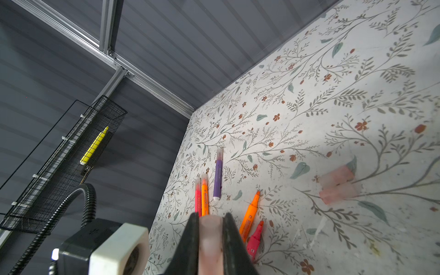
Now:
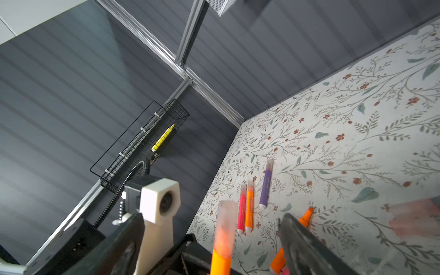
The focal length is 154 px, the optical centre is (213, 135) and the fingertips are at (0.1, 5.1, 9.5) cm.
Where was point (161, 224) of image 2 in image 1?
out of view
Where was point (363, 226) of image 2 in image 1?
[300, 200]
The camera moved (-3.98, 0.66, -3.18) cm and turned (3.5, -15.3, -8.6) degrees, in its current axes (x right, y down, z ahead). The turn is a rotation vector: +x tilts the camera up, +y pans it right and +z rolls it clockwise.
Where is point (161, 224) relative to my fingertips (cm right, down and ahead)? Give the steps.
Match in image 1: out of view, so can't triangulate
Estimated depth ≈ 14.9 cm
Right of the camera ≈ -5.0 cm
Down from the camera ≈ 8.1 cm
Offset = (right, down, depth) − fingertips = (-5.0, 8.1, 14.9) − (0.1, 5.1, 9.5) = (-5.1, 3.0, 5.4) cm
Between the fingers? no
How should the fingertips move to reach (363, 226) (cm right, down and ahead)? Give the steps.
Match in image 1: (300, 200)
Lens distortion: small, but non-square pixels can throw off triangulation
Estimated depth ≈ 20.7 cm
Right of the camera ≈ 20.2 cm
Down from the camera ≈ 11.5 cm
Offset = (right, down, depth) − fingertips = (20.2, 11.5, 20.7) − (0.1, 5.1, 9.5) = (20.1, 6.4, 11.2) cm
Between the fingers? no
